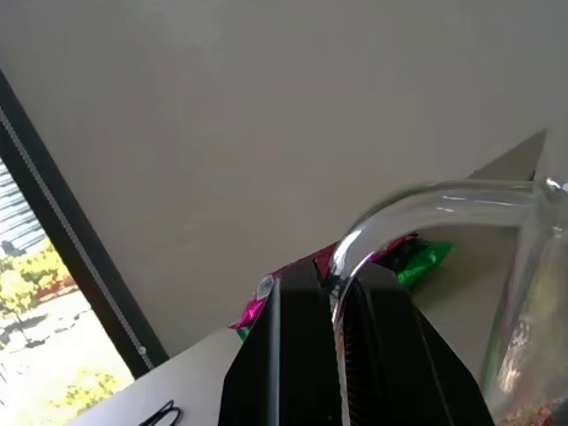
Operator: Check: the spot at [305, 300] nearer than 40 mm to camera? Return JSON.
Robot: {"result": false}
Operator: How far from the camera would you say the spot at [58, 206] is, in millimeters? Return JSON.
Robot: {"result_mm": 877}
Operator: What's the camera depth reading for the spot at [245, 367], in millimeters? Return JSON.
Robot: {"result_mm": 70}
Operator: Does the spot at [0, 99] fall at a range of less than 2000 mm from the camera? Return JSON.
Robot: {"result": true}
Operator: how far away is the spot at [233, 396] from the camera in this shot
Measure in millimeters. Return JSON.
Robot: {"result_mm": 65}
